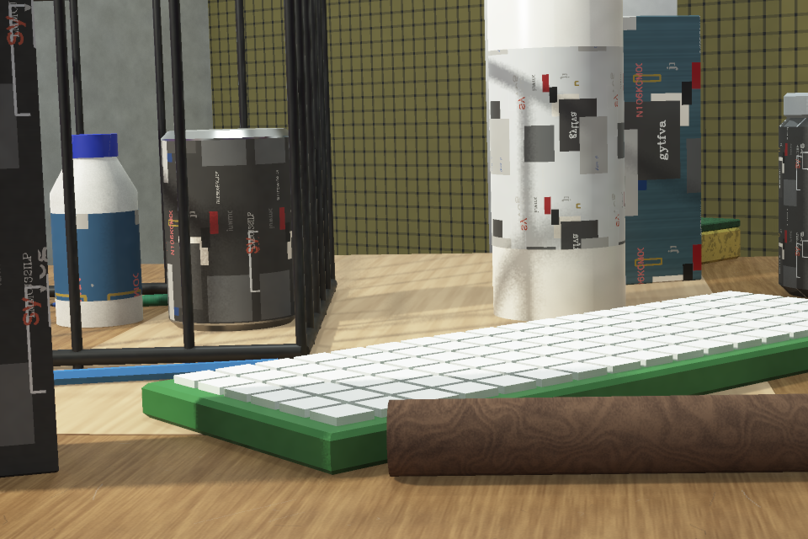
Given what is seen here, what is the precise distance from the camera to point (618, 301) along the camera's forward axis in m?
0.819

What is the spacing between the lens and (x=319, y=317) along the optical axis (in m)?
0.792

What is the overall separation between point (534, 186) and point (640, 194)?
0.174 metres

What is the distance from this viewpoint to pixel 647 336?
25.26 inches

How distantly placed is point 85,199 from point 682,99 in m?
0.392

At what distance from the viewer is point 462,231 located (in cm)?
374.3

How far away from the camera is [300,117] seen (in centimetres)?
73.6

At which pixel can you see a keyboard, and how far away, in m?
(504, 361), 0.588 m

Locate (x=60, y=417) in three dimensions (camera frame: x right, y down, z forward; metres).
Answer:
(-0.138, 0.059, 0.586)

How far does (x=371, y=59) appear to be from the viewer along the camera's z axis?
3.877m

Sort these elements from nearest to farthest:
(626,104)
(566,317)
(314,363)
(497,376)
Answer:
(497,376), (314,363), (566,317), (626,104)

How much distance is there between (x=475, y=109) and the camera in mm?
3677

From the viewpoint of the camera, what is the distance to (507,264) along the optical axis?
0.816 metres

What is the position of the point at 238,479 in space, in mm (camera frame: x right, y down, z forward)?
(-55, 69, 482)

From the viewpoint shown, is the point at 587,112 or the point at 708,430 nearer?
the point at 708,430

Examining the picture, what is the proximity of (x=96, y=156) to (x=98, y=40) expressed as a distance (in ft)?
10.603

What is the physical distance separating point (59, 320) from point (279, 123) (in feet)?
10.847

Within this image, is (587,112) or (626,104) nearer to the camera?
(587,112)
